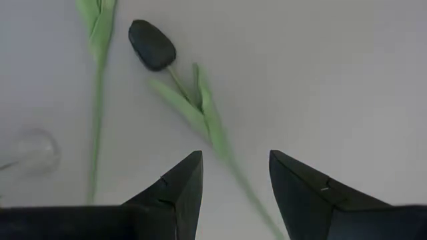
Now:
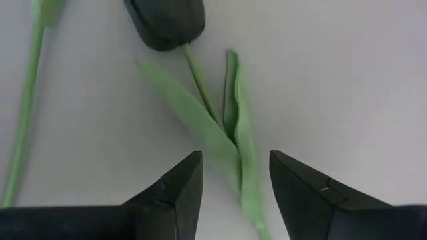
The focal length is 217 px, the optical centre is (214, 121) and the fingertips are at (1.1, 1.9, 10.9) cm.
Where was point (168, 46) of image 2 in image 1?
[158, 69]
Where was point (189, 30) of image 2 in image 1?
[167, 59]
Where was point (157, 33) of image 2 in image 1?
[150, 64]
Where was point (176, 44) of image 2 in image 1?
[162, 67]
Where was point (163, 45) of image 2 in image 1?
[155, 69]
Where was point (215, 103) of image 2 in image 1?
[191, 95]
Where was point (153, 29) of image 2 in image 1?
[147, 63]
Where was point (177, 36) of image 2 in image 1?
[162, 63]
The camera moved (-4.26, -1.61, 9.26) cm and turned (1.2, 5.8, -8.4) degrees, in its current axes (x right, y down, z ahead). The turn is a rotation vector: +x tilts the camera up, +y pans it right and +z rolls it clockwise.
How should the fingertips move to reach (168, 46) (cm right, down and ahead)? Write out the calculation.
Same point in image 1: (158, 69)
Lens distortion: small
Corrected for the turn = (158, 69) rotated by (-1.2, -5.8, 8.4) degrees = (143, 63)
Parallax in x = 143 − 168 = -25 px
Pixels from centre = 143 − 214 = -71 px
Depth = (focal length × move right − pixels from centre × move ahead) / parallax = (217 × (-4.26) − (-71) × 9.26) / (-25) = (-924.42 − (-657.46)) / (-25) = -266.96 / (-25) = 10.7 cm
Right of the camera = (x − centre x) × depth / focal length = (168 − 214) × 10.7 / 217 = -2.3 cm
Down from the camera = (y − centre y) × depth / focal length = (46 − 121) × 10.7 / 217 = -3.7 cm
Offset = (right, down, depth) − fingertips = (-2.3, -3.7, 10.7) − (1.1, 1.9, 10.9) = (-3.4, -5.6, -0.2) cm
Would the fingertips close on that exact spot? no
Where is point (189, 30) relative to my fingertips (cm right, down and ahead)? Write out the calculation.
Same point in image 1: (167, 59)
Lens distortion: small
Corrected for the turn = (167, 59) rotated by (-1.2, -5.8, 8.4) degrees = (153, 54)
Parallax in x = 153 − 189 = -36 px
Pixels from centre = 153 − 214 = -61 px
Depth = (focal length × move right − pixels from centre × move ahead) / parallax = (217 × (-4.26) − (-61) × 9.26) / (-36) = (-924.42 − (-564.86)) / (-36) = -359.56 / (-36) = 10.0 cm
Right of the camera = (x − centre x) × depth / focal length = (189 − 214) × 10.0 / 217 = -1.2 cm
Down from the camera = (y − centre y) × depth / focal length = (30 − 121) × 10.0 / 217 = -4.2 cm
Offset = (right, down, depth) − fingertips = (-1.2, -4.2, 10.0) − (1.1, 1.9, 10.9) = (-2.3, -6.1, -0.9) cm
Would the fingertips close on that exact spot? no
